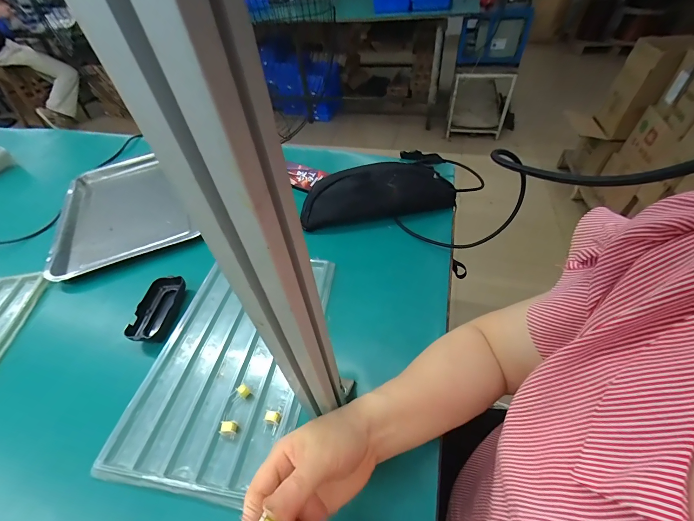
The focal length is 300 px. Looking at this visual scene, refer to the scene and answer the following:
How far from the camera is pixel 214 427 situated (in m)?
0.345

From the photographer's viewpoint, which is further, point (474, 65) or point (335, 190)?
point (474, 65)

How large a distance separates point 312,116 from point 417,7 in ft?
3.652

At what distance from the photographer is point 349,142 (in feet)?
8.332

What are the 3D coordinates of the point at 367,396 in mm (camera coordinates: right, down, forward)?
(19, 125, 276)

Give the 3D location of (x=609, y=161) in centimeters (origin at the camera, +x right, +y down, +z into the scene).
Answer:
(125.2, -46.9, 143.9)

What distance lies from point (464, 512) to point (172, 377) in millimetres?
393

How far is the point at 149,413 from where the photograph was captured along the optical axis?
1.210ft

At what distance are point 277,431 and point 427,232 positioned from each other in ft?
1.337

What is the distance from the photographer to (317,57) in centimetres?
234.6

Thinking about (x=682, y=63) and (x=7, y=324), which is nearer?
(x=7, y=324)

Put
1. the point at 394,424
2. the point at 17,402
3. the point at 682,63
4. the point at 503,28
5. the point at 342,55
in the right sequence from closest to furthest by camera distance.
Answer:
1. the point at 394,424
2. the point at 17,402
3. the point at 682,63
4. the point at 503,28
5. the point at 342,55

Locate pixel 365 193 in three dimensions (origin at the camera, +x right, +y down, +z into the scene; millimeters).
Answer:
(31, -116, 520)

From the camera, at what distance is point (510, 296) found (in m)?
1.330

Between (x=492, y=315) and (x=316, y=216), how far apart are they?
331 mm

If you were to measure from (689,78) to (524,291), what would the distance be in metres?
0.995

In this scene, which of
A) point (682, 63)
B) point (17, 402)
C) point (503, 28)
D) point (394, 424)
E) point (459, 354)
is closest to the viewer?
point (394, 424)

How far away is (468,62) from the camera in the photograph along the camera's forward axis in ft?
6.362

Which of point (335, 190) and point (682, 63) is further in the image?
point (682, 63)

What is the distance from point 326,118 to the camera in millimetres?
2493

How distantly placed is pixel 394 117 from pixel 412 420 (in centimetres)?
256.5

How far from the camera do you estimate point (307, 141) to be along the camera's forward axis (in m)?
2.511

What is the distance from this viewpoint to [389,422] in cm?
26.5
